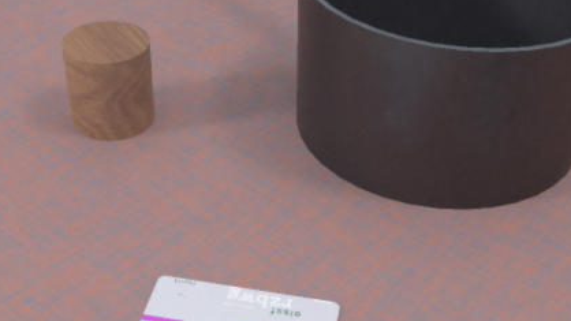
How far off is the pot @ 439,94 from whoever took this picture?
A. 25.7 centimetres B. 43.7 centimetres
B. 43.7 centimetres
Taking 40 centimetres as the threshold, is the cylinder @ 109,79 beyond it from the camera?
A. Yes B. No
A. Yes
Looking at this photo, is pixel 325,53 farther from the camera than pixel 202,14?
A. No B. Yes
A. No
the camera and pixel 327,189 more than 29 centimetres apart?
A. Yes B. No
A. Yes
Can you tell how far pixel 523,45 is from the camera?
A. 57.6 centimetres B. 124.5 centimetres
A. 57.6 centimetres
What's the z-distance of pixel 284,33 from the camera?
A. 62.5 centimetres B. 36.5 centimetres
A. 62.5 centimetres
